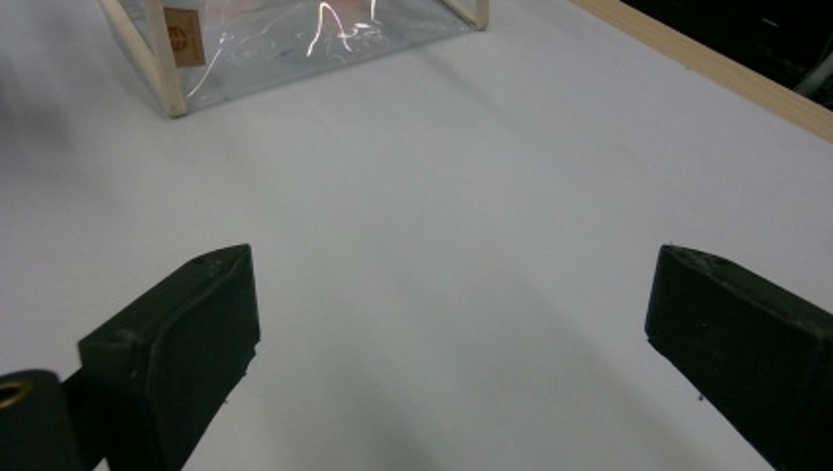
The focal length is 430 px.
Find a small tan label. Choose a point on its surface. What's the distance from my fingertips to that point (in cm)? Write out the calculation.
Where the fingertips would meet: at (449, 259), depth ≈ 11.2 cm
Small tan label: at (175, 22), depth ≈ 23.6 cm
Forward = object depth − fingertip depth = 23.6 − 11.2 = 12.4 cm
Right of the fingertips ≈ -14.2 cm
Down from the fingertips ≈ -12.5 cm
Straight-line distance = √(forward² + right² + down²) = √(12.4² + (-14.2)² + (-12.5)²) = 22.6 cm
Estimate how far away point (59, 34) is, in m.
0.300
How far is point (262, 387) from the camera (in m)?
0.167
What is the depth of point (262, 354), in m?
0.174
